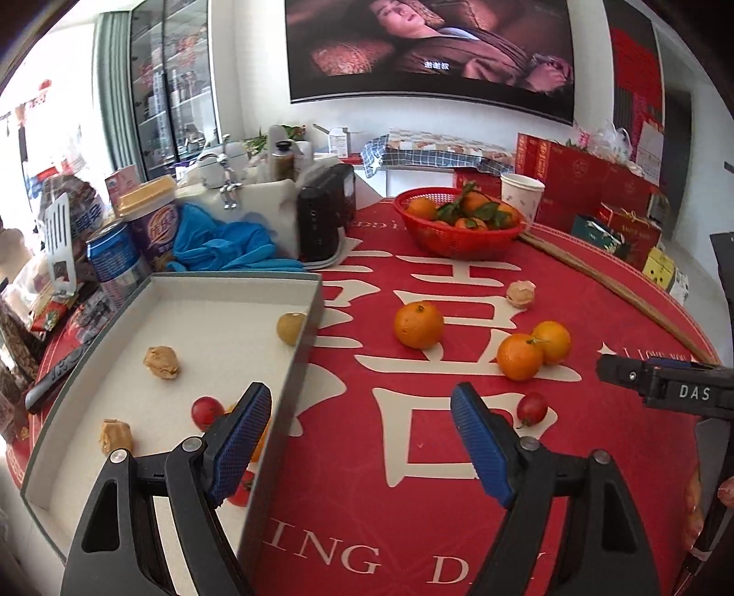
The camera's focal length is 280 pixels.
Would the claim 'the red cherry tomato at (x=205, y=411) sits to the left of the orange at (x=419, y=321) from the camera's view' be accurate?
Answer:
Yes
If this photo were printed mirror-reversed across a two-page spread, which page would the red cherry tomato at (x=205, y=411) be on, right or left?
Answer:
Right
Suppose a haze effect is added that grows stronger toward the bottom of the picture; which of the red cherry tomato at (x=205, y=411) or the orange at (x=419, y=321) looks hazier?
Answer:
The red cherry tomato
